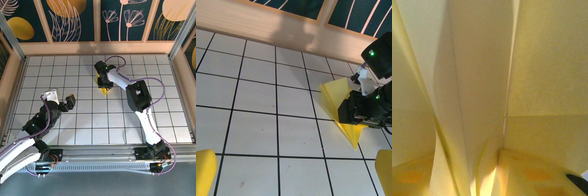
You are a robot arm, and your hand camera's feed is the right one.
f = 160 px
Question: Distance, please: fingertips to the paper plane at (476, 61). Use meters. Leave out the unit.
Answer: 0.055

